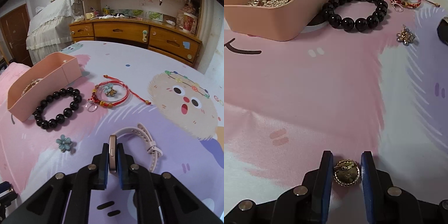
Question: Report the depth value at pixel (416,3). Measure in inches.
Answer: 8.7 inches

Question: Does the camera see the round gold brooch at (347,173) from a shorter distance than the cartoon-printed sheet at (286,95)? (Y/N)
Answer: Y

Question: What's the length of the vector from pixel (225,135) to the round gold brooch at (347,173), in inches?
Answer: 4.4 inches

